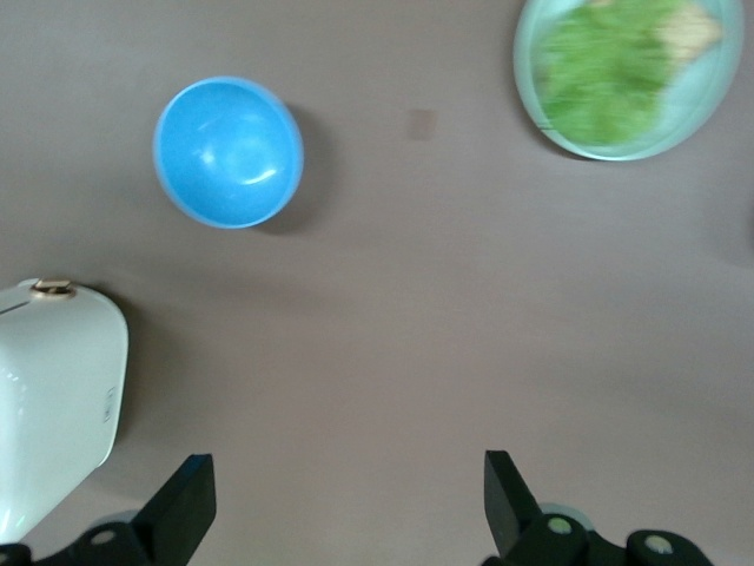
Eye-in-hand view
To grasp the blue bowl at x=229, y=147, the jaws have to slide left.
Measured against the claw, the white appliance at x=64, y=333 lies left.
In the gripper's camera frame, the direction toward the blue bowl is up.
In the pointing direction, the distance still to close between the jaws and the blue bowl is thirty-two centimetres.
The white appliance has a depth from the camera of forty-two centimetres.
